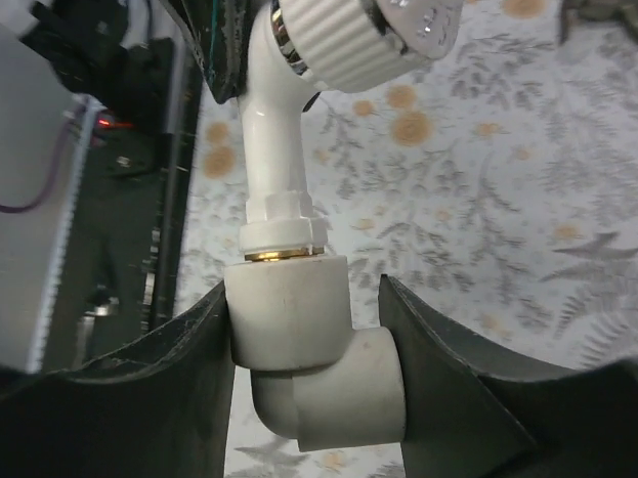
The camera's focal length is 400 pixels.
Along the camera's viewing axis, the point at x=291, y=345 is 0.109 m out.
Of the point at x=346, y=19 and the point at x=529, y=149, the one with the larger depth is the point at x=529, y=149.
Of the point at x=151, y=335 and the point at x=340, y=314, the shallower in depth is the point at x=151, y=335.
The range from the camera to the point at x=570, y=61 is 0.371 m.
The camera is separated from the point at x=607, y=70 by 0.359 m.
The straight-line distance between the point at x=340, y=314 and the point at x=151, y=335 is 0.051 m.
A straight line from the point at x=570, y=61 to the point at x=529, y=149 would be 0.102 m long.
